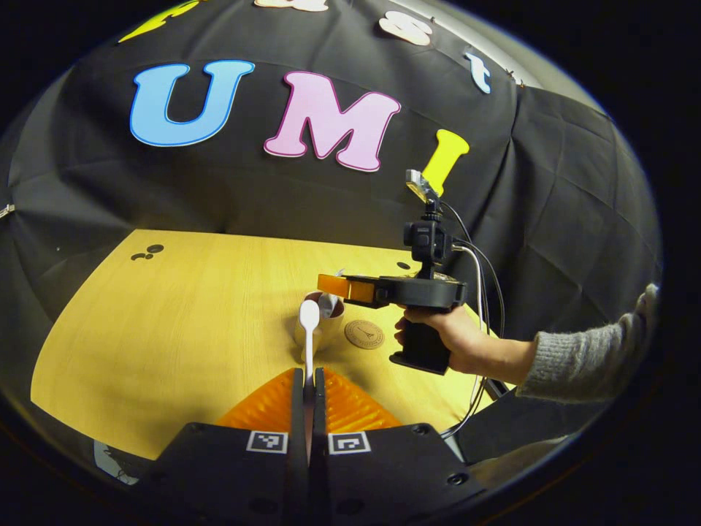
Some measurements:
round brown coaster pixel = x=364, y=334
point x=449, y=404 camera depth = 36.0 cm
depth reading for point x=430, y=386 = 39.6 cm
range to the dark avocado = dark avocado not visible
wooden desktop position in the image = x=174, y=329
